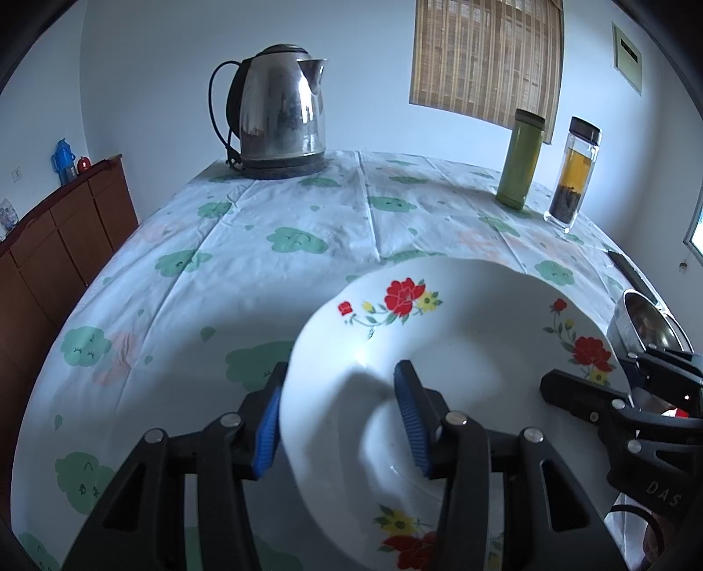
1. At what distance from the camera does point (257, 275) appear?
219 millimeters
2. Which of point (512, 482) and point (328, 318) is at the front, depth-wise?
point (512, 482)
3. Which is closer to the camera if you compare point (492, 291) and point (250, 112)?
point (492, 291)
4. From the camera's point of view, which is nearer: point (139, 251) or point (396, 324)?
point (396, 324)
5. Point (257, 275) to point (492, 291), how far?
181 millimeters
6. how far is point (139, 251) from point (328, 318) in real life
271 millimeters
